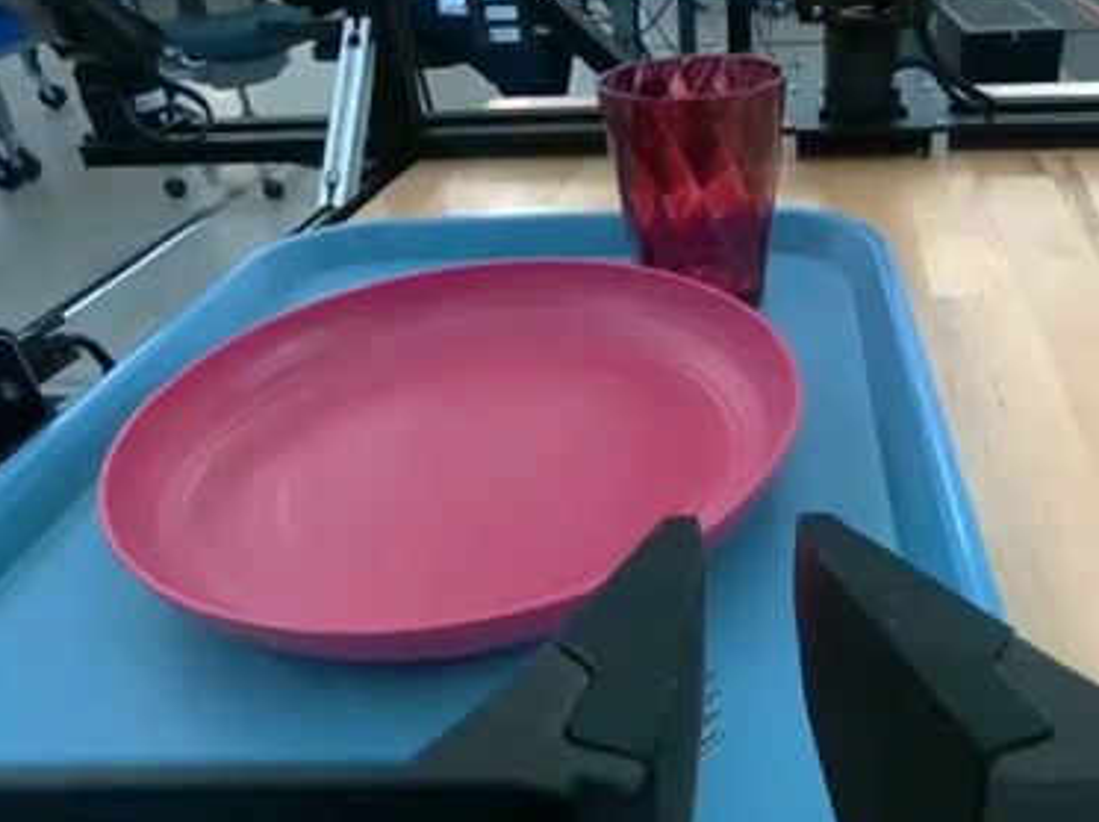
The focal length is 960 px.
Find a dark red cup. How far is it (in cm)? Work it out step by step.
Location: (693, 160)
Opposite edges: (617, 170), (776, 181)
Apparent size = √((776 − 617)² + (181 − 170)²) = 159 px
Physical size ≈ 7.3 cm
Distance = focal length × physical size ÷ apparent size = 960 × 7.3 ÷ 159 = 44.1 cm
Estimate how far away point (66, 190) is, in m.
3.43
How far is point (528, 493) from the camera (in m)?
0.35
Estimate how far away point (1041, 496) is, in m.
0.35
